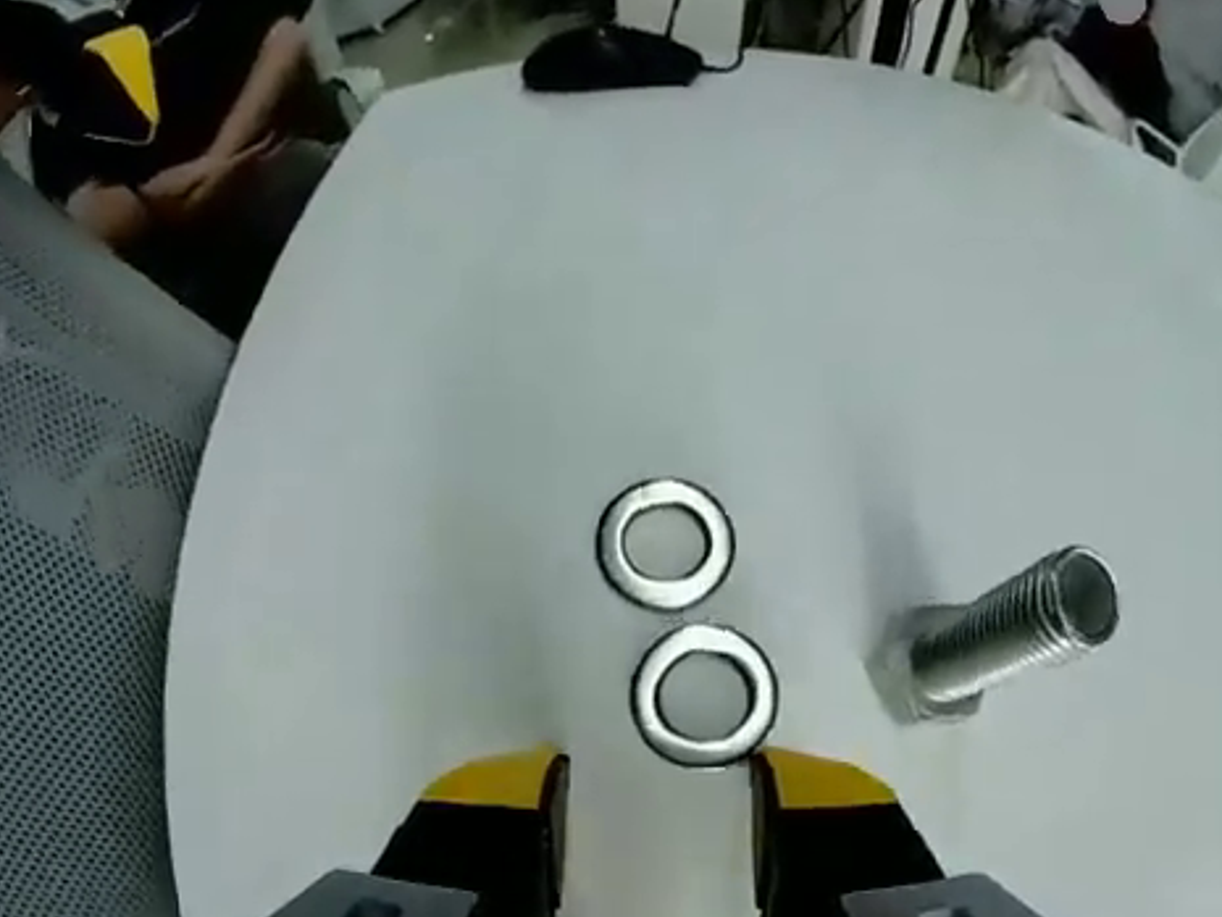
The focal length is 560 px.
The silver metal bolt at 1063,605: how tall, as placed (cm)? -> 6.8 cm
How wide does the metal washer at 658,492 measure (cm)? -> 3.7 cm
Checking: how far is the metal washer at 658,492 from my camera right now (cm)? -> 15.4 cm
